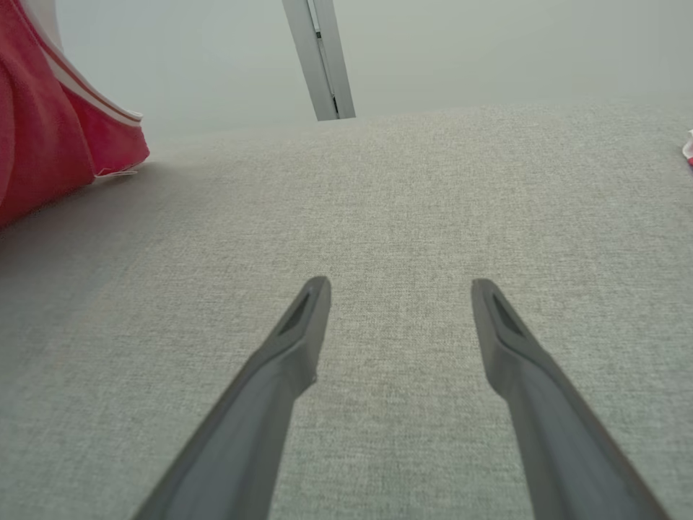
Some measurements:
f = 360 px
What is the distance between the camera and the spot at pixel (372, 373)?
14.9 centimetres
Would the spot at pixel (274, 85) be farther from the viewpoint than the spot at pixel (168, 177)? (yes/no)
yes
Please tell me the depth of the spot at pixel (43, 115) as seen from the camera.
26.6 centimetres
which is nearer, the spot at pixel (480, 22) or the spot at pixel (344, 127)
the spot at pixel (344, 127)
Has the spot at pixel (682, 404) got more than 20 centimetres of space between it and the camera? (yes/no)
no
Q: distance between the spot at pixel (168, 177) and the spot at pixel (344, 127)?
16.4 centimetres
